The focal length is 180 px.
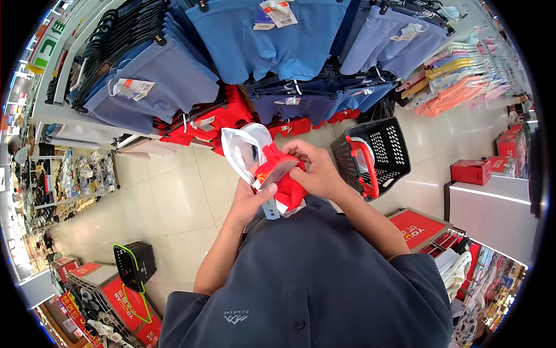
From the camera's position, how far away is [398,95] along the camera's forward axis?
3.642 feet

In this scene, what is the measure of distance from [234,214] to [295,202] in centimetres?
12.3

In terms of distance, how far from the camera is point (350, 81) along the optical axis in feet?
1.874

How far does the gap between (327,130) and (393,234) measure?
1240 millimetres

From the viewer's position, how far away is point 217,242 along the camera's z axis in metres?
0.347

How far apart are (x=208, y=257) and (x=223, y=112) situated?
1.624 ft

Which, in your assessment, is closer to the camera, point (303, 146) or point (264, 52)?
point (303, 146)

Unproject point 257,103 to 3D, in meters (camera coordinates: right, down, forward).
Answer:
(-0.045, -0.258, 0.631)

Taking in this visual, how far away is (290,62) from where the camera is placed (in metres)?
0.437

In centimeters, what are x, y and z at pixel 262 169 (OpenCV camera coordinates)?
(-1.4, -0.6, 32.3)

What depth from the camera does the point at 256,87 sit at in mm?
557

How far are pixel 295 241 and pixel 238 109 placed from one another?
51.8 cm

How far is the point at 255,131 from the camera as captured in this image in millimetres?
490

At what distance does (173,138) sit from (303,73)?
0.552 metres

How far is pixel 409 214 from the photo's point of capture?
3.574 feet

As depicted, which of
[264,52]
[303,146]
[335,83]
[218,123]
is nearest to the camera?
[303,146]

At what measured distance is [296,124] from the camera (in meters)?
0.994

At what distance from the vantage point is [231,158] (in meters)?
0.369

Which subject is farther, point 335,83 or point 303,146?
point 335,83

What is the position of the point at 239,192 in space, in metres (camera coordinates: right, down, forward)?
(-0.061, 0.040, 0.349)

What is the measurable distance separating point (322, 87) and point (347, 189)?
45.2 centimetres

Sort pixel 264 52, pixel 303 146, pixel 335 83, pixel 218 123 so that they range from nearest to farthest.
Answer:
pixel 303 146 → pixel 264 52 → pixel 335 83 → pixel 218 123
